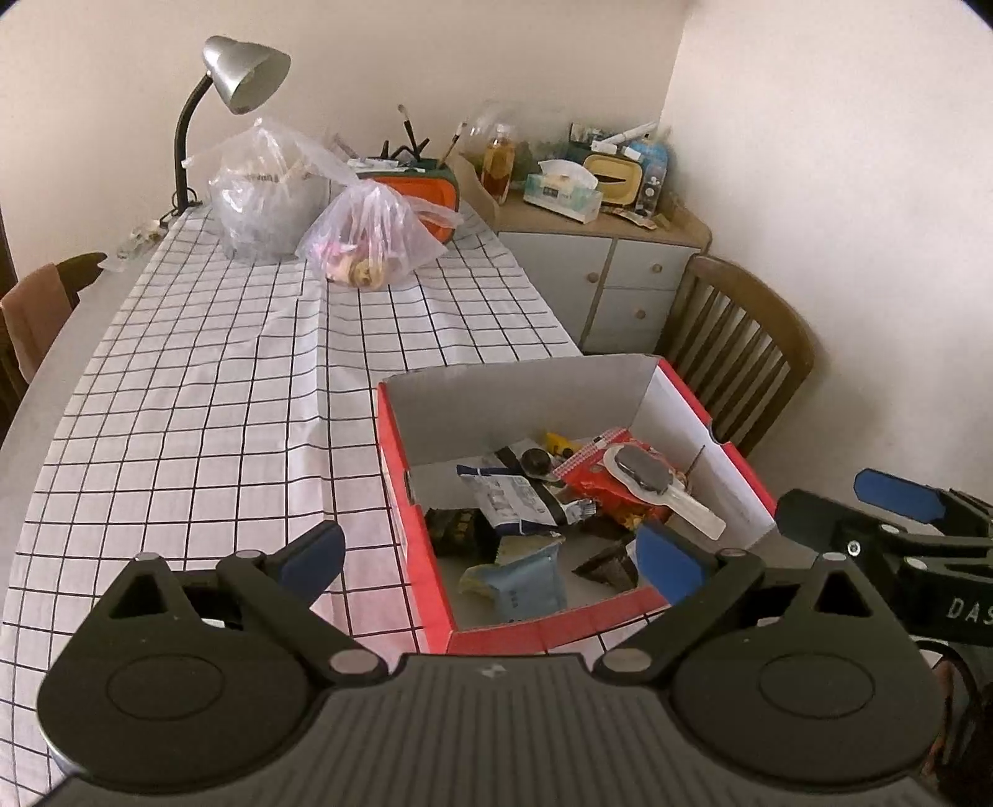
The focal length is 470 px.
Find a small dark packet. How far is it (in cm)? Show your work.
Pixel: (460, 533)
Opposite edges: (462, 509), (462, 556)
Size in the image = 556 - 509 = 47 px
Physical size ≈ 3.6 cm
Depth = focal length · physical size / size in the image = 470 · 3.6 / 47 = 36.0 cm
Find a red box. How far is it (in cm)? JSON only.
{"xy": [435, 416], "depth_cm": 39.5}
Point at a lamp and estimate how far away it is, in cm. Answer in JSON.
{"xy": [246, 74], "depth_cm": 51.0}
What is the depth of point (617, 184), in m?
1.023
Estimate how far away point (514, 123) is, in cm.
99.6
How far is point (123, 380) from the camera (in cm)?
43.4
